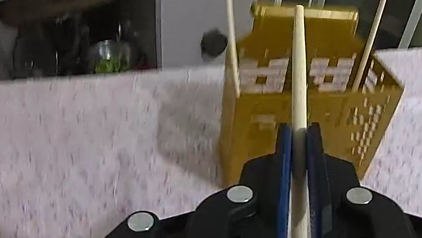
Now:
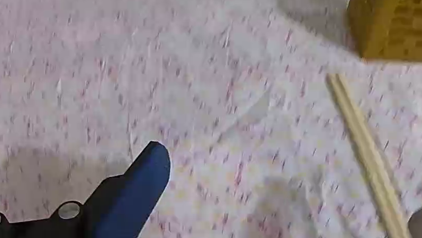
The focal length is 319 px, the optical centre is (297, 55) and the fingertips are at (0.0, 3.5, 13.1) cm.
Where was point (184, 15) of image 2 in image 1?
[81, 159]
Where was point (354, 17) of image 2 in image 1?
[222, 151]
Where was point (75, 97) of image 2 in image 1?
out of view
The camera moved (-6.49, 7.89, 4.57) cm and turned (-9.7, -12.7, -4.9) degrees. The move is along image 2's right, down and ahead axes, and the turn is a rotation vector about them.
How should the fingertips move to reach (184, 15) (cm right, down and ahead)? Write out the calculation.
In image 1: (81, 159)
Lens distortion: too large to triangulate
Estimated depth ≈ 27.3 cm
Right of the camera ≈ -10.2 cm
Down from the camera ≈ -3.6 cm
From the fingertips = (right, down, depth) - fingertips = (-10.2, -3.6, 27.3) - (0.0, 3.5, 13.1) = (-10.2, -7.1, 14.2) cm
Between the fingers? no
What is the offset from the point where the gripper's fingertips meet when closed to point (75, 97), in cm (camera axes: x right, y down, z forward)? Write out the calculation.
In image 1: out of view, so can't triangulate
Estimated depth ≈ 19.3 cm
Right of the camera ≈ -16.4 cm
Down from the camera ≈ 3.1 cm
From the fingertips = (right, down, depth) - fingertips = (-16.4, 3.1, 19.3) - (0.0, 3.5, 13.1) = (-16.4, -0.4, 6.2) cm
Between the fingers? no
